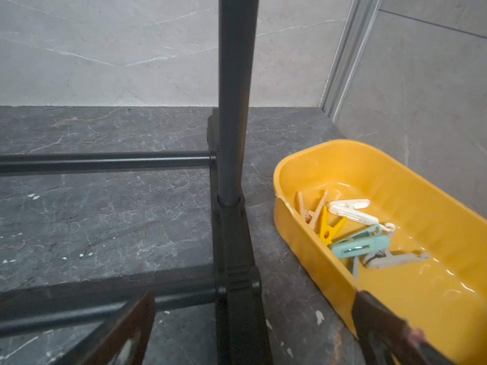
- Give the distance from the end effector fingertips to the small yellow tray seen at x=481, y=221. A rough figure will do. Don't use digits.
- Two hundred forty millimetres.
